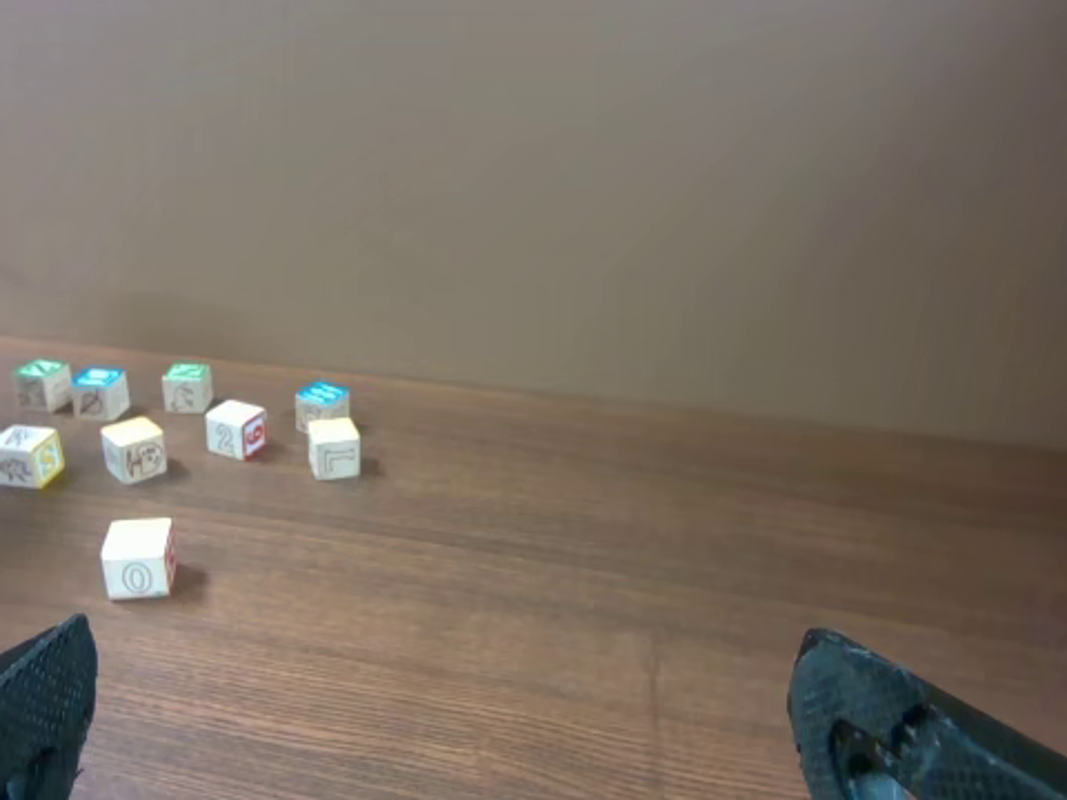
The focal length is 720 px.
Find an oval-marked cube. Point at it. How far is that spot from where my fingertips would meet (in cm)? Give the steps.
Where the fingertips would meet: at (442, 662), depth ~ 9.5 cm
Oval-marked cube: at (136, 552), depth ~ 35.9 cm
Forward = object depth - fingertip depth = 35.9 - 9.5 = 26.4 cm
Right of the fingertips ~ -15.3 cm
Down from the fingertips ~ 4.2 cm
Straight-line distance = sqrt(forward**2 + right**2 + down**2) = sqrt(26.4**2 + (-15.3)**2 + 4.2**2) = 30.8 cm
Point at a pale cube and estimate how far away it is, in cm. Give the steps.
Position in the image: (334, 441)
Opposite edges: (334, 421), (334, 478)
Apparent size = 478 - 421 = 57 px
Actual size ~ 3.9 cm
Depth = focal length * actual size / apparent size = 720 * 3.9 / 57 = 49.3 cm
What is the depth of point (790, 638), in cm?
36.9
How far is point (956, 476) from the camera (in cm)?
53.8
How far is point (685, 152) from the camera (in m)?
0.541
